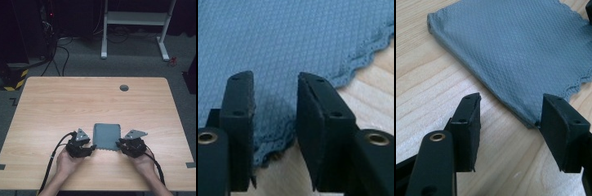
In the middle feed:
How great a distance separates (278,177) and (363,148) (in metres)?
0.045

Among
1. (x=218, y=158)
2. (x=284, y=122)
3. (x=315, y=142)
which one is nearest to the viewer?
(x=218, y=158)

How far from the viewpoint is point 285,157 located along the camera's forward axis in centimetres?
10.7

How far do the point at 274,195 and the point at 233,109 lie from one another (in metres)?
0.043

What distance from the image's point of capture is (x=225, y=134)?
0.223ft

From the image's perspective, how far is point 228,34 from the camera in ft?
0.427

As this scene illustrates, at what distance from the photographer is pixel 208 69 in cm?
12.0

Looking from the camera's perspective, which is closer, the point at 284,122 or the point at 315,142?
the point at 315,142

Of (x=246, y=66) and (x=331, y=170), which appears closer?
(x=331, y=170)

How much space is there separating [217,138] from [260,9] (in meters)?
0.092

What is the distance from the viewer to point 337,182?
0.260 feet

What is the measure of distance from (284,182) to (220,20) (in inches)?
3.29

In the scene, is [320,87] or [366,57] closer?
[320,87]

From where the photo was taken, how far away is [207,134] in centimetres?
6.8

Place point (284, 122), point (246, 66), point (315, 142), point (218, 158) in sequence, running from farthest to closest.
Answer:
1. point (246, 66)
2. point (284, 122)
3. point (315, 142)
4. point (218, 158)

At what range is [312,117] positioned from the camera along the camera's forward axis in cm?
8.1

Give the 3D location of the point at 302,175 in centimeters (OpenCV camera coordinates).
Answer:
(0.2, 2.9, 10.5)

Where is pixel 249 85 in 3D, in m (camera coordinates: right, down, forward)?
(-0.015, -0.004, 0.085)

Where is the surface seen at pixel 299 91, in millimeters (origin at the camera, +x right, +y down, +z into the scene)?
(1, -2, 95)

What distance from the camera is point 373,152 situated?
68mm

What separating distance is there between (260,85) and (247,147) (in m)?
0.039

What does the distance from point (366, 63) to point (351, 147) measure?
6.5 centimetres

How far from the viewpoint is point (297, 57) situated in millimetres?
126
